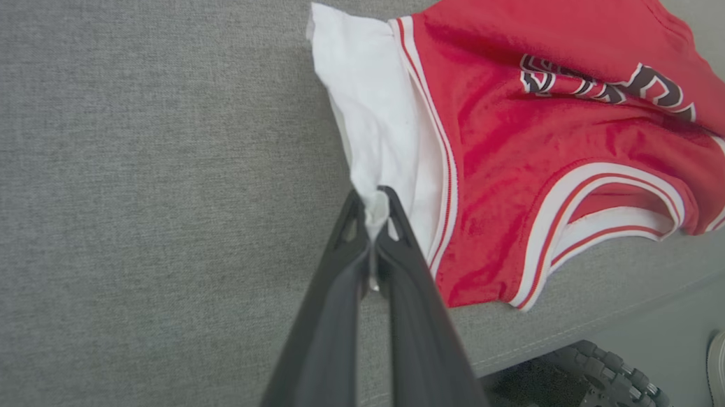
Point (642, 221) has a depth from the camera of 259 millimeters.
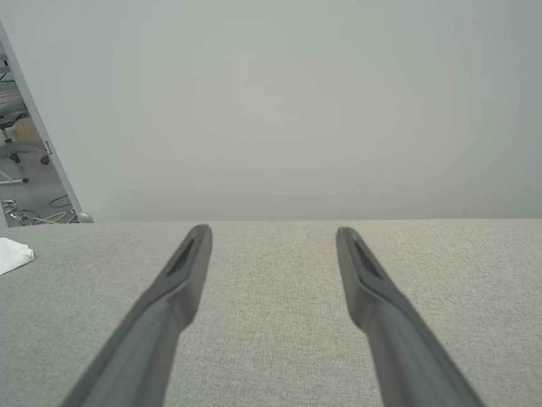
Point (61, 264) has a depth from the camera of 412 millimeters.
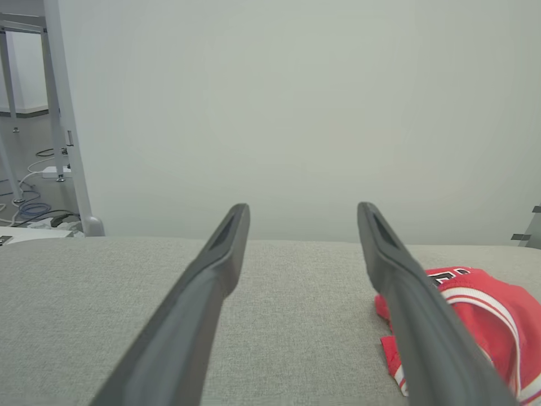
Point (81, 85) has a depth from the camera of 570 millimeters.
